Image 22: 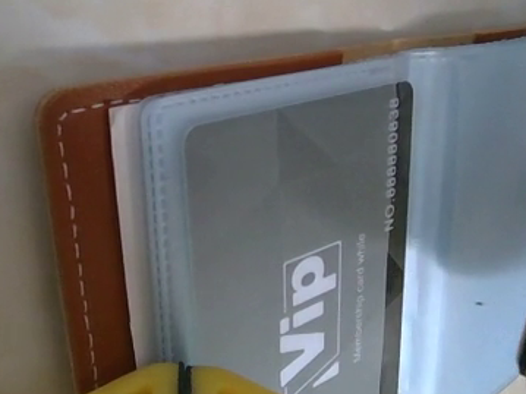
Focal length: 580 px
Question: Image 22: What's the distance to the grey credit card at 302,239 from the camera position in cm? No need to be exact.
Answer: 10

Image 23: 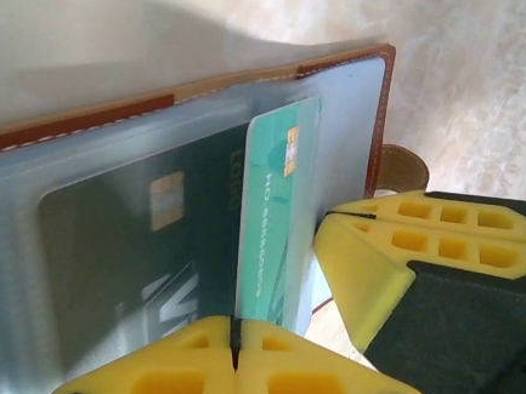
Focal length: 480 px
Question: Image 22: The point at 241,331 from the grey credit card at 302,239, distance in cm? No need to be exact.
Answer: 2

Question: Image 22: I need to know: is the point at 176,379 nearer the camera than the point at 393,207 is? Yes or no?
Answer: yes

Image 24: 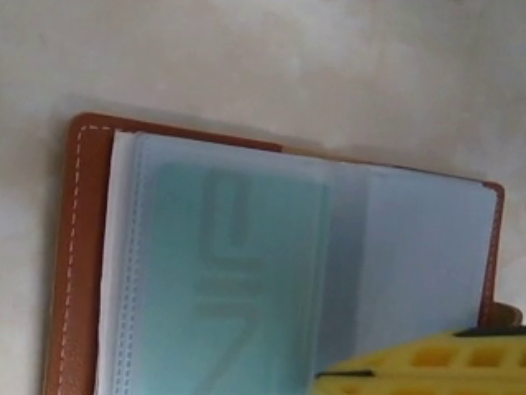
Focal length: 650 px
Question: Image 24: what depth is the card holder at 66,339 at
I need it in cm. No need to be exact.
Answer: 14

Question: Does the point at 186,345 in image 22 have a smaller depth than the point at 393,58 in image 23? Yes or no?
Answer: yes

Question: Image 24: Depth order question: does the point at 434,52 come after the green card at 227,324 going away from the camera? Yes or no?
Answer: yes

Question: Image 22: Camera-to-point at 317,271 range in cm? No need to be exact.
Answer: 11

